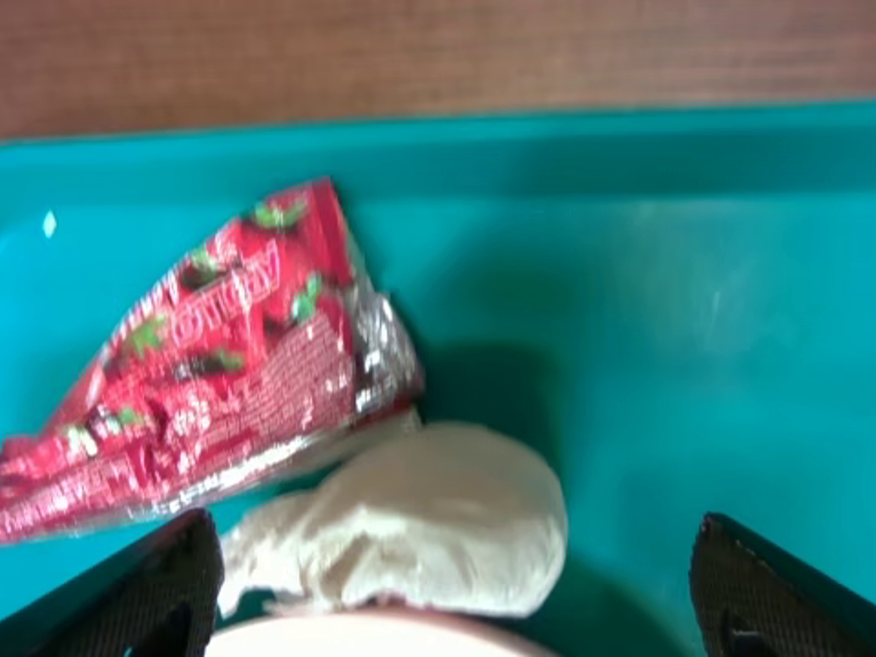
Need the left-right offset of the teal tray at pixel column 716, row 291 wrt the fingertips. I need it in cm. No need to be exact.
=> 6 centimetres to the right.
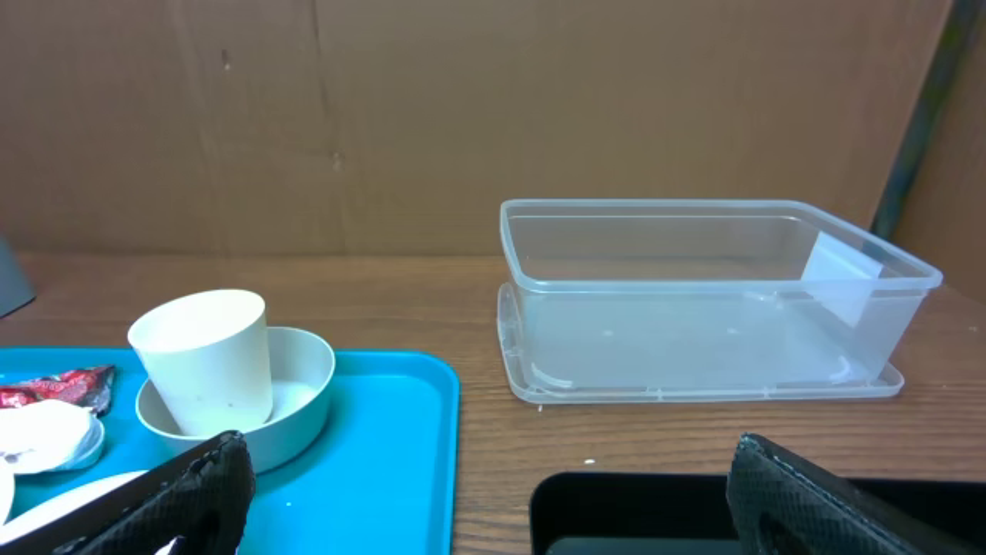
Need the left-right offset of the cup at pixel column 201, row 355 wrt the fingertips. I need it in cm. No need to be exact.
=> 17 centimetres to the left.
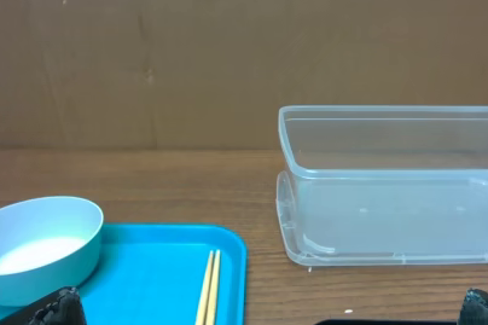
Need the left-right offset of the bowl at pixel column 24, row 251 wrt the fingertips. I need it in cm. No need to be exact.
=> 25 centimetres to the left.
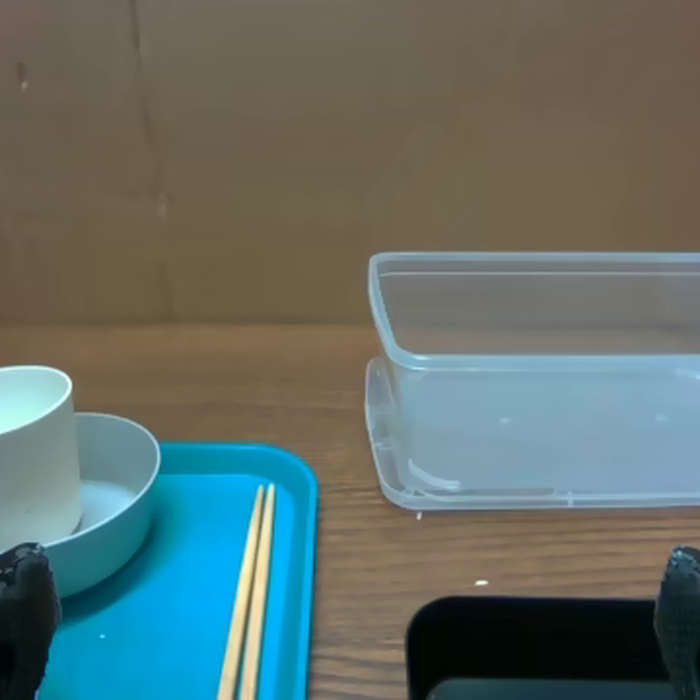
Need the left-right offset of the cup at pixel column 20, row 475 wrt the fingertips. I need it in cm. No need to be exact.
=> 16 centimetres to the left.
